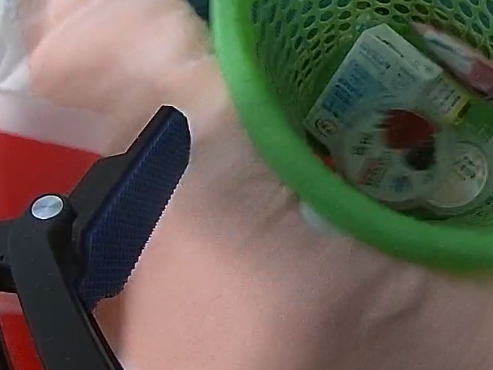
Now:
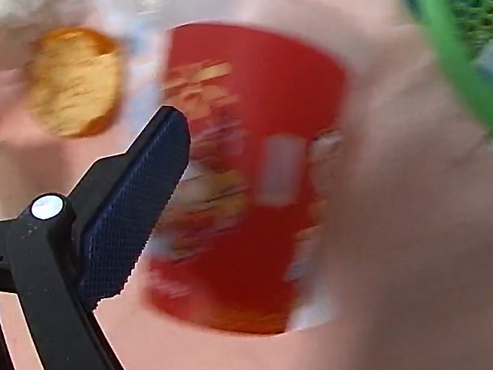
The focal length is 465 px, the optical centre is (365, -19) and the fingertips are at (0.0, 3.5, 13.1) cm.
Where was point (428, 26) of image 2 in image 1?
[219, 58]
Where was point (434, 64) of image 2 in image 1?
[227, 107]
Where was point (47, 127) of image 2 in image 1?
out of view
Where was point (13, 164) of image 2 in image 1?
out of view
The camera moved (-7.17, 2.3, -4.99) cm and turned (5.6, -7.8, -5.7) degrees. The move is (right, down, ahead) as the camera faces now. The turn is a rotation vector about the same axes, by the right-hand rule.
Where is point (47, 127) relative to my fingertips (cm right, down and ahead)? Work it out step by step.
Match in image 1: out of view, so can't triangulate
Depth: about 18.7 cm
Right of the camera: about -16.1 cm
Down from the camera: about 7.4 cm
Offset = (right, down, depth) - fingertips = (-16.1, 7.4, 18.7) - (0.0, 3.5, 13.1) = (-16.1, 3.9, 5.6) cm
Would closing now pinch that exact spot? no
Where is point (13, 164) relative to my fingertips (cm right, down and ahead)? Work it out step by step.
Match in image 1: out of view, so can't triangulate
Depth: about 15.9 cm
Right of the camera: about -16.5 cm
Down from the camera: about 8.6 cm
Offset = (right, down, depth) - fingertips = (-16.5, 8.6, 15.9) - (0.0, 3.5, 13.1) = (-16.5, 5.1, 2.8) cm
Would closing now pinch that exact spot? no
